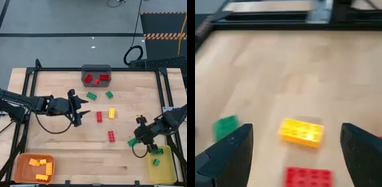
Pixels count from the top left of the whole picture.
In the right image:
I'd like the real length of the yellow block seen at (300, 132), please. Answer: 0.069 m.
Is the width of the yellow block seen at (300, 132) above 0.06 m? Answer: No.
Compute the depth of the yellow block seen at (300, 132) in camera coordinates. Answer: 0.338 m.
